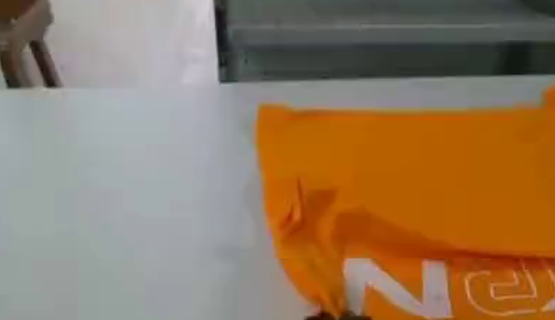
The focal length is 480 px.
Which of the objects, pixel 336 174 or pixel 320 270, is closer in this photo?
pixel 320 270

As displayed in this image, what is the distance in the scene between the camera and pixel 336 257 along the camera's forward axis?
28.2 cm

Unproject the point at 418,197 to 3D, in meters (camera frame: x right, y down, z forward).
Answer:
(0.104, 0.028, 0.343)

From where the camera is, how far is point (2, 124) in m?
0.468

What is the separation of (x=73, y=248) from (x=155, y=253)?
0.052 meters

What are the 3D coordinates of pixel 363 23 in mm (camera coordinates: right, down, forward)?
(209, -324, 1160)

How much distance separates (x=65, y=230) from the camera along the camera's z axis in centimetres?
31.4

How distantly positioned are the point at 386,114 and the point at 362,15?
32.49 inches

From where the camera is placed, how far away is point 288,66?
150.8cm

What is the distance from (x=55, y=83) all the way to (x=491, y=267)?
4.334ft

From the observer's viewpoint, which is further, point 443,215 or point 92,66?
point 92,66

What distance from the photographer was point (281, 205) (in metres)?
0.326

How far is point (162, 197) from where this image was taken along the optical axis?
0.349 meters

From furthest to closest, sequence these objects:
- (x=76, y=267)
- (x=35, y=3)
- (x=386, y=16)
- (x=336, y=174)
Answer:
(x=35, y=3) → (x=386, y=16) → (x=336, y=174) → (x=76, y=267)

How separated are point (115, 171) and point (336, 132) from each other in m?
0.193

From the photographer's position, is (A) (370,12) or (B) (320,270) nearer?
(B) (320,270)

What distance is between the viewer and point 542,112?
0.481 m

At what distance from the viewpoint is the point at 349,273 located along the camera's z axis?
0.271m

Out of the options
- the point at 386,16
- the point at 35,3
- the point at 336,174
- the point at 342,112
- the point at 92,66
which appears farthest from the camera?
the point at 92,66

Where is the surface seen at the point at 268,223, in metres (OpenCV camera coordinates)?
(-0.005, 0.043, 0.316)

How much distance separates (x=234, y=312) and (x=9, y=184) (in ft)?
0.734

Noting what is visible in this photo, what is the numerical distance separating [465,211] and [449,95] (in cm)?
24.6

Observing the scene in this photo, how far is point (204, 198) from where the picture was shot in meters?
0.347
